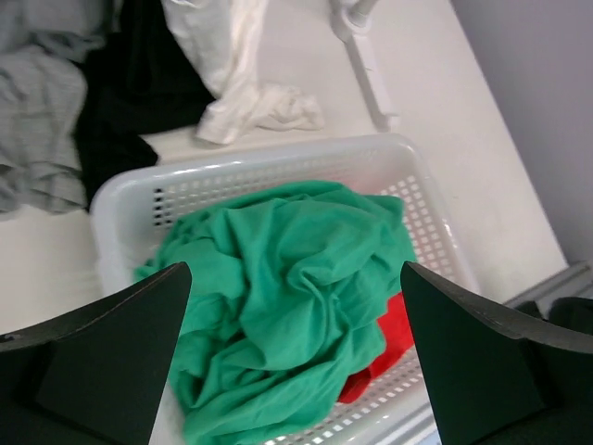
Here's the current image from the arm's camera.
The gap from the gripper tips to the garment seen at (217, 34) is around 286 millimeters.
The gap from the gripper tips to the green cloth seen at (295, 263) is around 145 millimeters.
The gap from the gripper tips to the white basket seen at (141, 203) is around 206 millimeters.
